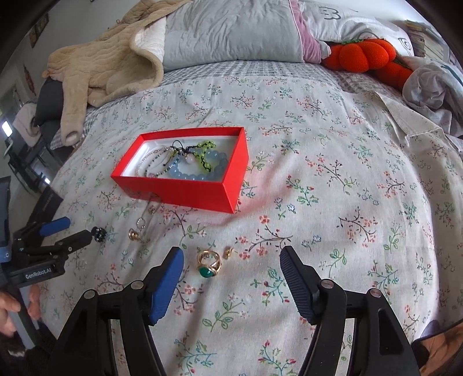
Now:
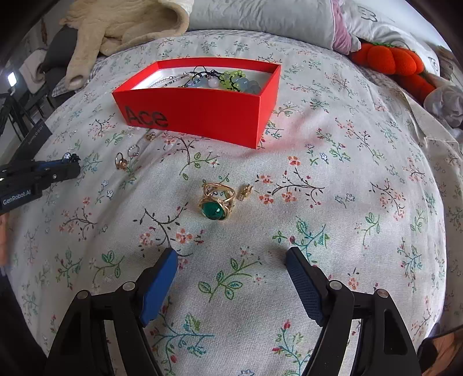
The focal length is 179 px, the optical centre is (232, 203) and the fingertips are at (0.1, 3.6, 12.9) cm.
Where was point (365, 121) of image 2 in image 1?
[337, 148]
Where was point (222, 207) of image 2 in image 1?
[211, 270]
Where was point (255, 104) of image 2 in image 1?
[221, 189]
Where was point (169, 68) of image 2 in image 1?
[153, 140]
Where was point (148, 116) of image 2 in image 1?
[145, 194]
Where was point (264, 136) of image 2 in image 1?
[240, 197]
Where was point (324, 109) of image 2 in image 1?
[294, 151]
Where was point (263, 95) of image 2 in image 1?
[226, 178]
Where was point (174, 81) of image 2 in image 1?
[159, 156]
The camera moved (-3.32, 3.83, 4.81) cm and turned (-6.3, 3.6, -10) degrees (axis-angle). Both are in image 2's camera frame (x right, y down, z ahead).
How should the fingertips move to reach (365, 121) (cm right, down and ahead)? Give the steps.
Match in image 1: (337, 148)
Lens distortion: too large to triangulate
Depth by eye ≈ 19.1 cm
Right of the camera ≈ 19.9 cm
Down from the camera ≈ -12.4 cm
From the fingertips = (right, down, depth) - fingertips = (19.9, -12.4, 19.1) - (0.1, 3.6, 12.9) = (19.8, -16.0, 6.2) cm
Would closing now pinch that exact spot? no
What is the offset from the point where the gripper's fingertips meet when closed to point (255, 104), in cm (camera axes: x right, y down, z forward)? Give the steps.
Match in image 1: (221, 189)
Lens distortion: too large to triangulate
Depth by eye ≈ 11.7 cm
Right of the camera ≈ 1.7 cm
Down from the camera ≈ -7.4 cm
From the fingertips = (right, down, depth) - fingertips = (1.7, -7.4, 11.7) - (0.1, 3.6, 12.9) = (1.6, -11.0, -1.2) cm
Would closing now pinch that exact spot? no
